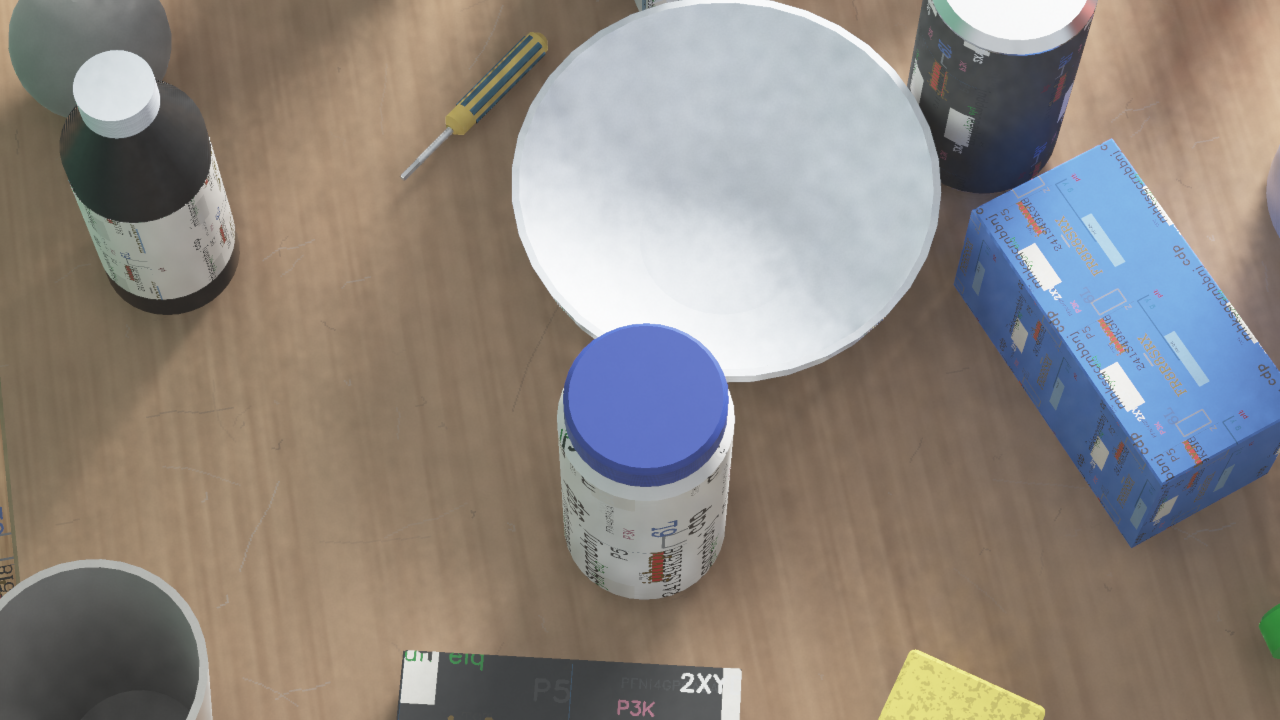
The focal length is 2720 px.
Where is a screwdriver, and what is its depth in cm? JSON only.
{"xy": [488, 91], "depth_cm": 114.8}
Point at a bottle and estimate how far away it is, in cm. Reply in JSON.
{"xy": [148, 186], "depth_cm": 102.5}
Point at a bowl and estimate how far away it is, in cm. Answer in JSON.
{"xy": [728, 183], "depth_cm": 113.8}
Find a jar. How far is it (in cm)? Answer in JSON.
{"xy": [645, 460], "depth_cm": 94.9}
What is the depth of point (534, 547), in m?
1.076
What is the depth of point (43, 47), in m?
1.101
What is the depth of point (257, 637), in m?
1.060
